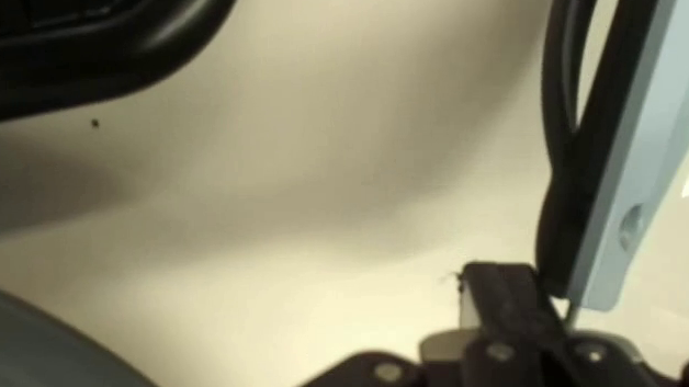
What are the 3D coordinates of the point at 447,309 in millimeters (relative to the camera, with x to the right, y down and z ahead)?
(27, 31, 213)

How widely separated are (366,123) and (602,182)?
0.067 metres

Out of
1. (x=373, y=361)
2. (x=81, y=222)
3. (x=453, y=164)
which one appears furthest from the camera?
(x=453, y=164)

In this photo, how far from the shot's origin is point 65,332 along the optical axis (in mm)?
157

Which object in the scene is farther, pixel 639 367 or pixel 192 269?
pixel 192 269

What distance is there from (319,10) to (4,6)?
0.069 metres

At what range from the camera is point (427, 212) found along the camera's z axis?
207 millimetres

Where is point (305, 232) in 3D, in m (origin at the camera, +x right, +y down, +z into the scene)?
(-0.010, 0.010, 0.198)

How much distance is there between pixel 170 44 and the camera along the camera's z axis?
154mm

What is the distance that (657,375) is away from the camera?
0.125 m

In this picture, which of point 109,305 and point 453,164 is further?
point 453,164

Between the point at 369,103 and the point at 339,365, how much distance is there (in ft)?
0.296

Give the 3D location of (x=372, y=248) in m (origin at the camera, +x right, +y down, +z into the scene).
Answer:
(0.007, 0.014, 0.204)

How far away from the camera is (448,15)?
20.0cm

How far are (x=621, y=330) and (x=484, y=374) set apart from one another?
0.126 meters

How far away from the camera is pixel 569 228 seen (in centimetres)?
15.5

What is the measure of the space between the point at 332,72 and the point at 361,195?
3.1cm

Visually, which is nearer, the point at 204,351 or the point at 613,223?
the point at 613,223

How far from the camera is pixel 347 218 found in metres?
0.201

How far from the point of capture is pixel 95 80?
0.151 m

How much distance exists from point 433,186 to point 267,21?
5.9cm

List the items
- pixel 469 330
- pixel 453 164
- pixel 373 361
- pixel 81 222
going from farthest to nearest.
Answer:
pixel 453 164 → pixel 81 222 → pixel 469 330 → pixel 373 361

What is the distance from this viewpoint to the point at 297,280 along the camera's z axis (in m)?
0.199
